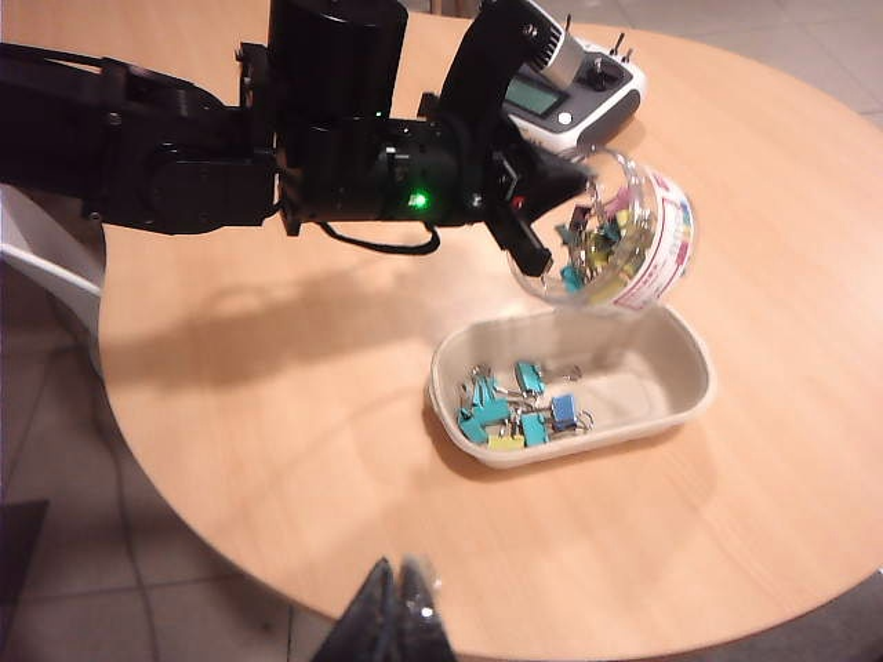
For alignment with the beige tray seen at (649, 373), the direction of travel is right.
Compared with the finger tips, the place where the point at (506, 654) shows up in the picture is lower.
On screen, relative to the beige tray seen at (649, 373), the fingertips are lower.
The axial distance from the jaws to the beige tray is 33 cm.
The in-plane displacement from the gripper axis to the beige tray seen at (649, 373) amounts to 15 cm to the right and 20 cm down.
